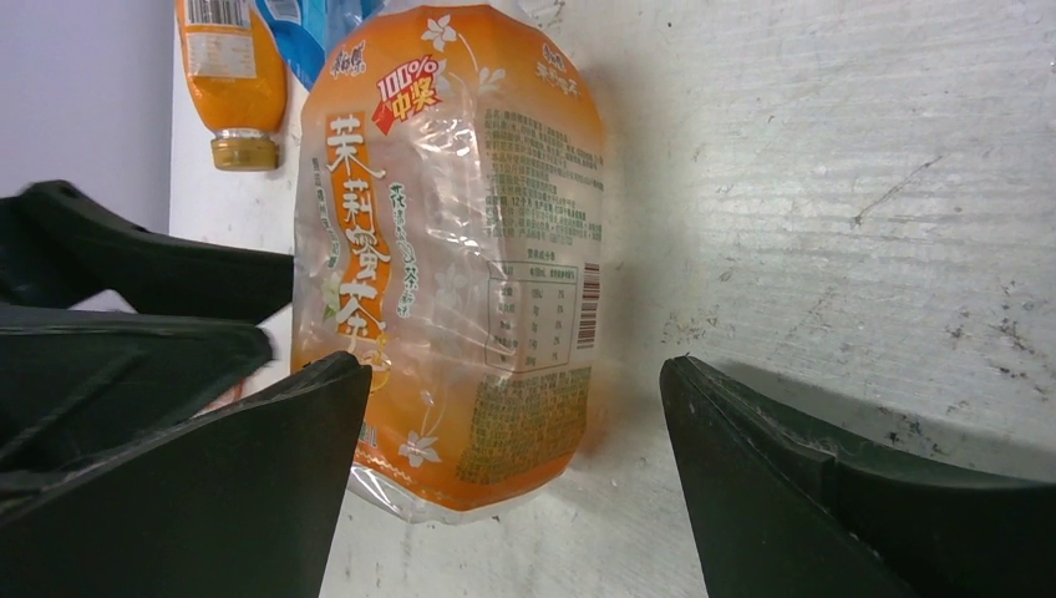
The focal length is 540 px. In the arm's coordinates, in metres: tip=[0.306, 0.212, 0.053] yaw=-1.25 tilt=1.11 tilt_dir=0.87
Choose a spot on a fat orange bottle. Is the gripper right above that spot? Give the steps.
Fat orange bottle: at (232, 61)
Spot straight below the gripper: (513, 364)
Gap right in the image: about -0.273 m
Gap up in the image: about 0.172 m
Image right, in the arm's axes = (cos(yaw), sin(yaw)) = (cos(-1.25), sin(-1.25)) = (0.315, -0.949)
Image up, in the arm's axes = (-sin(yaw), cos(yaw)) = (0.949, 0.315)
Move = gap right * image right + gap up * image up = -0.273 * (0.315, -0.949) + 0.172 * (0.949, 0.315) = (0.077, 0.313) m
New position = tip + move = (0.306, 0.212) + (0.077, 0.313) = (0.383, 0.525) m
Distance to move = sqrt(0.077^2 + 0.313^2) = 0.322 m
Lined up (within 0.02 m)? 0.322 >= 0.02, so no
